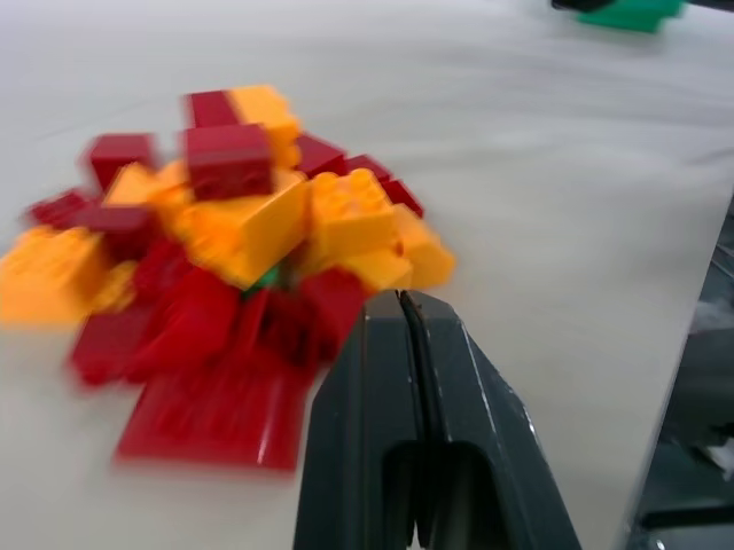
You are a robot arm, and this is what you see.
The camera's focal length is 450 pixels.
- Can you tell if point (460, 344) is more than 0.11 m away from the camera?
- Nope.
